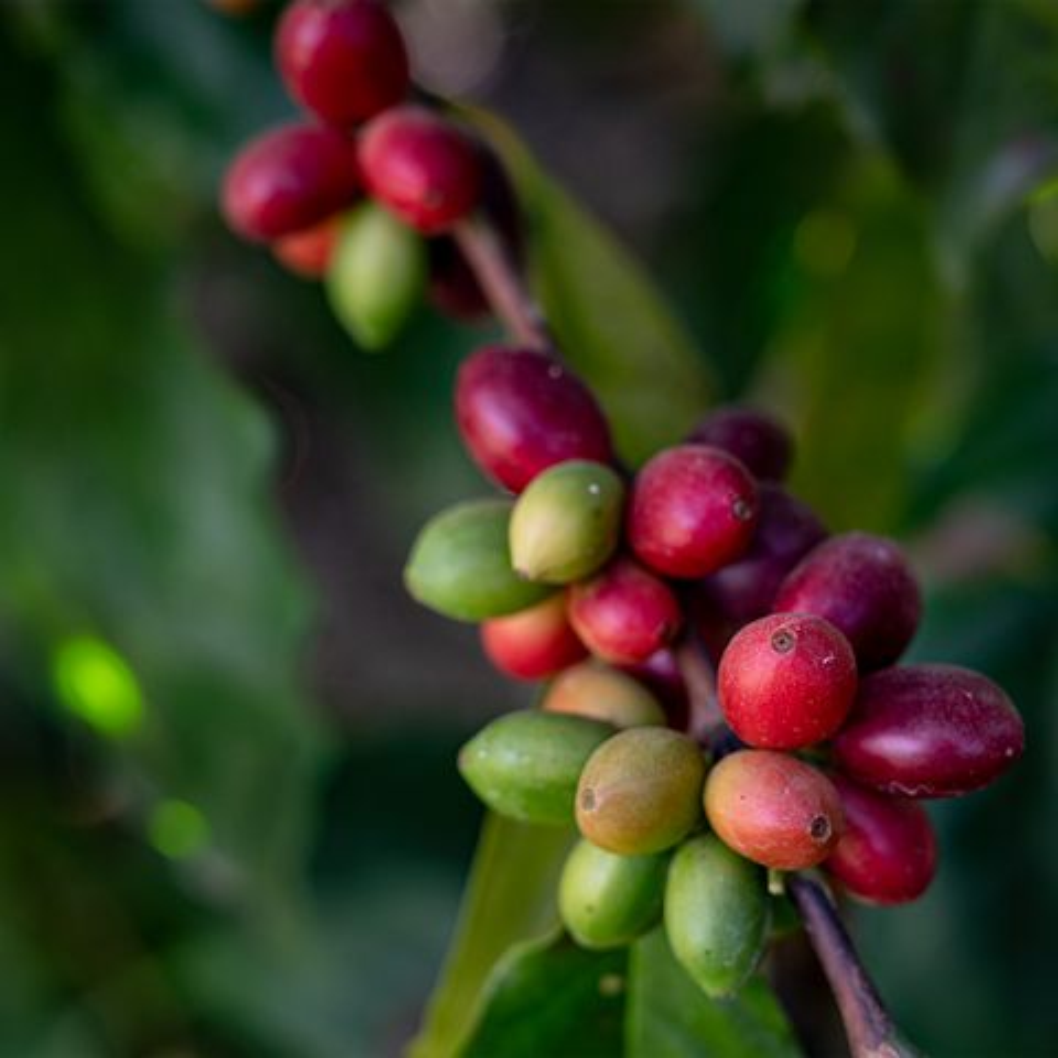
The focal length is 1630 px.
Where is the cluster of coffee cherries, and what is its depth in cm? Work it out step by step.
Position in the image: (627, 691)
Opposite edges: (459, 373), (887, 902)
Apparent size = sqrt((887 - 459)**2 + (902 - 373)**2) = 680 px
Real size ~ 6.1 cm
Depth = focal length * real size / apparent size = 1630 * 6.1 / 680 = 14.6 cm
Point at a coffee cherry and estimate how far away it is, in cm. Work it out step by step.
Position in the image: (929, 732)
Opposite edges: (834, 739), (1023, 726)
Apparent size = sqrt((1023 - 834)**2 + (739 - 726)**2) = 189 px
Real size ~ 1.6 cm
Depth = focal length * real size / apparent size = 1630 * 1.6 / 189 = 13.8 cm
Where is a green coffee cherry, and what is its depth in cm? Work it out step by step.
Position in the image: (717, 913)
Opposite edges: (706, 832), (728, 995)
Apparent size = sqrt((728 - 706)**2 + (995 - 832)**2) = 164 px
Real size ~ 1.4 cm
Depth = focal length * real size / apparent size = 1630 * 1.4 / 164 = 13.9 cm
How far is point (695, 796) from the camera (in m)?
0.140
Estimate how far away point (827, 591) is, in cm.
14.5
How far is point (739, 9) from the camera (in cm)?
21.0
